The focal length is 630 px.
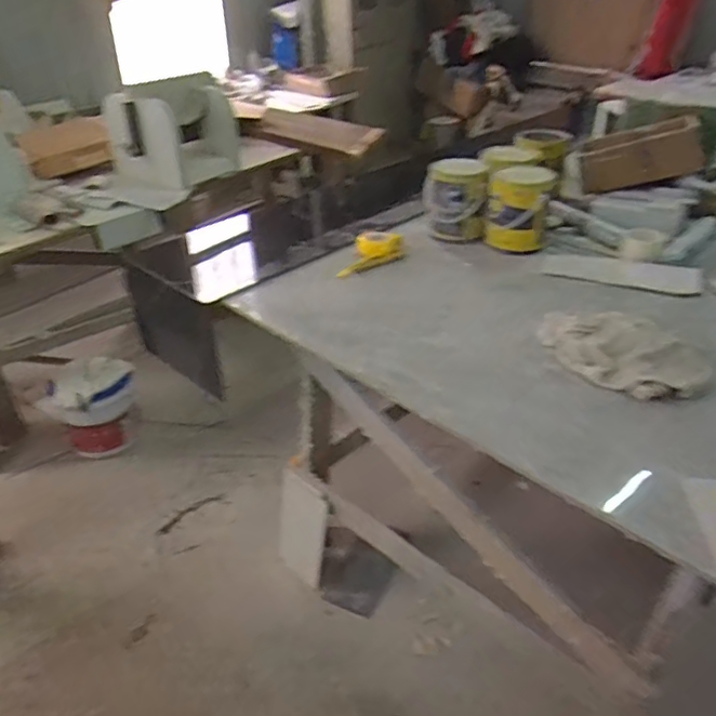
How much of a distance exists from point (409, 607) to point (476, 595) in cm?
36.0

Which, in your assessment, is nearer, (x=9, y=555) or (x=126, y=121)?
(x=9, y=555)

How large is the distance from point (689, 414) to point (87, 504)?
1940 mm

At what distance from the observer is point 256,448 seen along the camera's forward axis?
2.270m

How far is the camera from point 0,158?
2114 millimetres

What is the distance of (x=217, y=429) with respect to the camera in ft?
7.678

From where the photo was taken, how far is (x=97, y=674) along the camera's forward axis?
156.0 cm

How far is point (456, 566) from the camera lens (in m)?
1.377

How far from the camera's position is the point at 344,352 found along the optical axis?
1142 millimetres

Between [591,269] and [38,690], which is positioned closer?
[591,269]

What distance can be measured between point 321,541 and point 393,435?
0.548 metres

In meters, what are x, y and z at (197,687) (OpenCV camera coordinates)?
(-0.391, 0.801, 1.526)

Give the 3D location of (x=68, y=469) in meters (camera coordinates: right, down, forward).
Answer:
(-1.040, 0.402, 2.255)

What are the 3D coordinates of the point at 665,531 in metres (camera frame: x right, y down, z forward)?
(0.383, 0.216, 0.780)

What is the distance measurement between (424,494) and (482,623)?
352 mm

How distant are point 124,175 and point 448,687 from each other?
6.591ft

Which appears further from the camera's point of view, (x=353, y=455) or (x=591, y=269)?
(x=353, y=455)

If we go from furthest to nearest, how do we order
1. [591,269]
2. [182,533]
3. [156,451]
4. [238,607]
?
1. [156,451]
2. [182,533]
3. [238,607]
4. [591,269]

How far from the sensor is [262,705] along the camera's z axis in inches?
58.35

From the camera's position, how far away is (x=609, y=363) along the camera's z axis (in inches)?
42.10

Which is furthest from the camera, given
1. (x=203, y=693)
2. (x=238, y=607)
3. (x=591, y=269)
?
(x=238, y=607)

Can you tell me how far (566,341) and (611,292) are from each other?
0.200m

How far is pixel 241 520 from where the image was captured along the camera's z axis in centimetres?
196.1
